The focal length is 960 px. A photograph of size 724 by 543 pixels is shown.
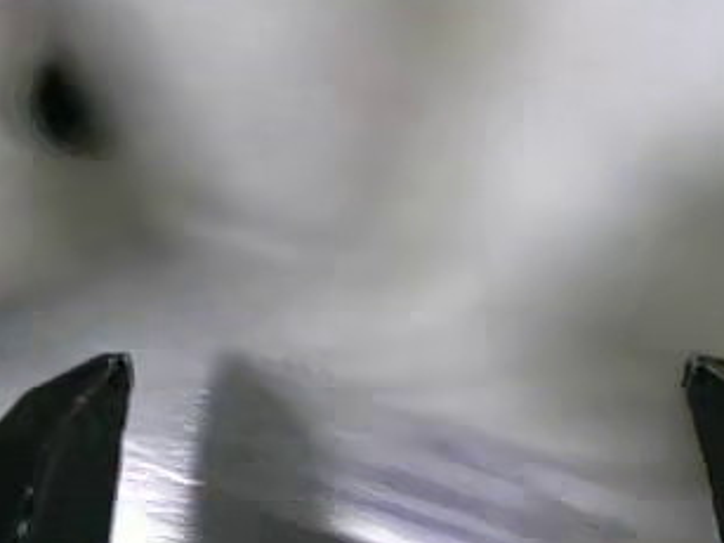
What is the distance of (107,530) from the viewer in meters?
0.102

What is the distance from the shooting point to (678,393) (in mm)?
118

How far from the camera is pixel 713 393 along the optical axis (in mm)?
107

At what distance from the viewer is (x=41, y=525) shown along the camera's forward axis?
80 millimetres

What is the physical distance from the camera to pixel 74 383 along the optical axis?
0.333 feet

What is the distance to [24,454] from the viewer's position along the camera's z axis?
85 millimetres
